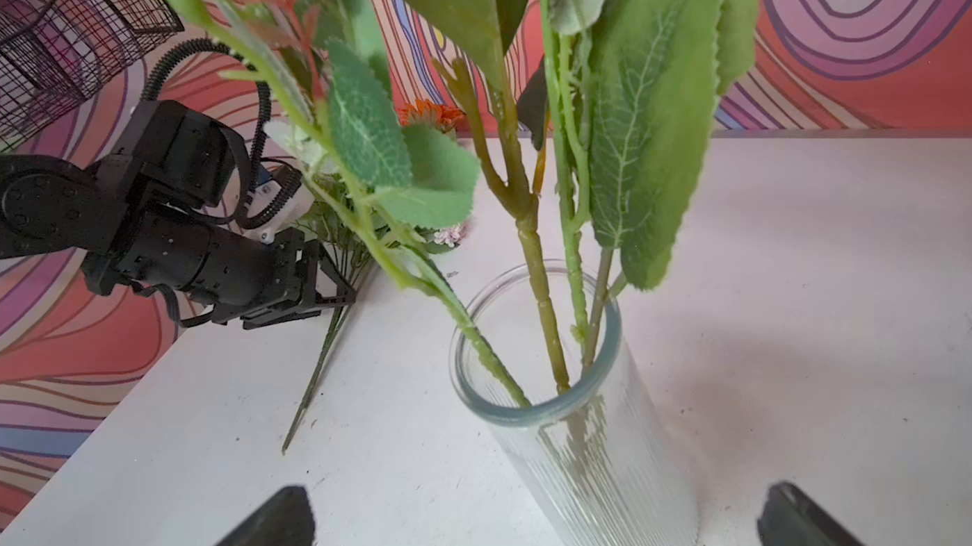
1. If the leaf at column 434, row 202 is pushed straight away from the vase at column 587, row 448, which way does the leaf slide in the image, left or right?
left
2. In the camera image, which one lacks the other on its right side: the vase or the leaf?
the vase
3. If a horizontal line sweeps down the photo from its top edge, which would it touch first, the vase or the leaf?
the leaf
